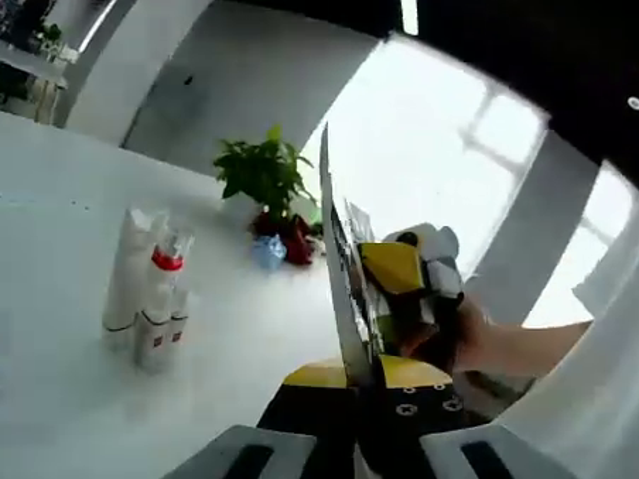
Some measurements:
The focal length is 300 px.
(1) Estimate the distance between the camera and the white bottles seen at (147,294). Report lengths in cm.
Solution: 28cm
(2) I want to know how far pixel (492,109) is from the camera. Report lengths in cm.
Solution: 211cm
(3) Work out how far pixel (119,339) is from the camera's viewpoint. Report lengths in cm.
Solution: 29cm
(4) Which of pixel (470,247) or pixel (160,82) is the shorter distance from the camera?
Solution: pixel (470,247)
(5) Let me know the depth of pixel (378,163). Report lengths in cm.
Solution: 240cm
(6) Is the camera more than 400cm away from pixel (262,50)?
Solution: no
